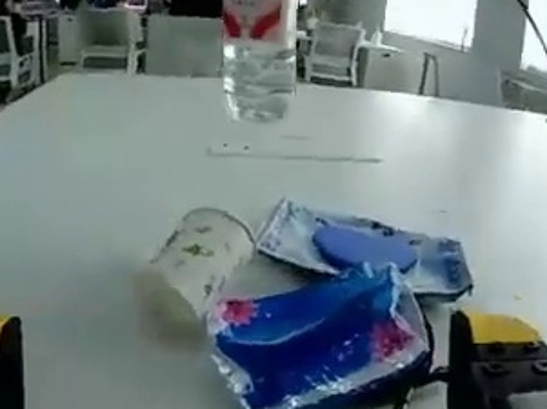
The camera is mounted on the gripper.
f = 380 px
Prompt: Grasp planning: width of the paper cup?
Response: 52 millimetres

